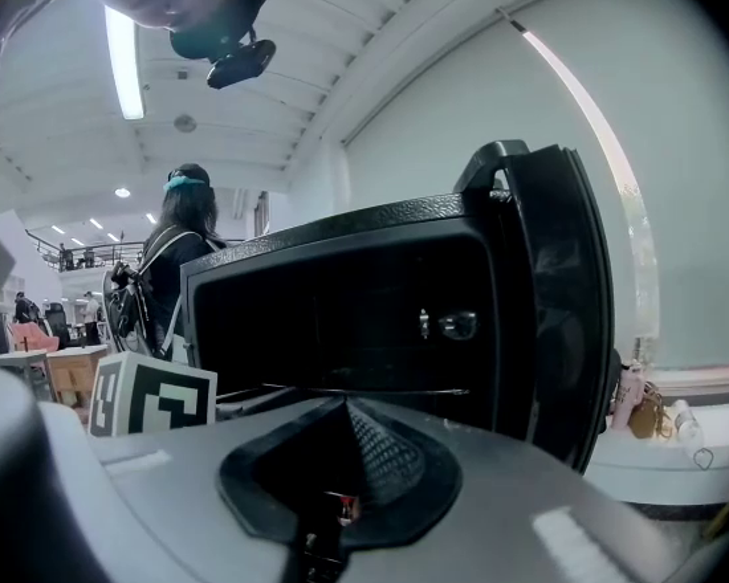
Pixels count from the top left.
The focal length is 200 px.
How far does the camera sit from the surface at (202, 415)? Answer in cm.
9.0
What's the z-distance of the surface at (492, 270) from the camera? Answer in cm.
13.3
Please determine whether the surface at (351, 123) is closer to the camera than the surface at (301, 190).
yes
how about the surface at (195, 414), is it farther than 20 cm from the camera
no
the surface at (239, 176) vs the surface at (451, 134), which is further away
surface at (239, 176)
What distance is there between the surface at (301, 190) and the surface at (202, 415)? Answer in cm.
252.7
Can you estimate how far the surface at (492, 270) is from the surface at (451, 134)? Answer in cm.
133.3
